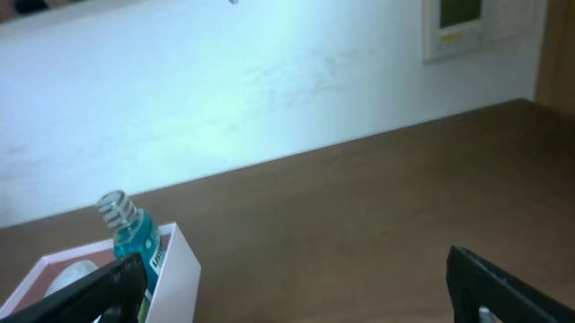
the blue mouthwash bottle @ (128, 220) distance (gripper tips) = 28.3 centimeters
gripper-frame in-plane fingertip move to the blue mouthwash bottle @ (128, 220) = 17.2 centimeters left / 12.0 centimeters down
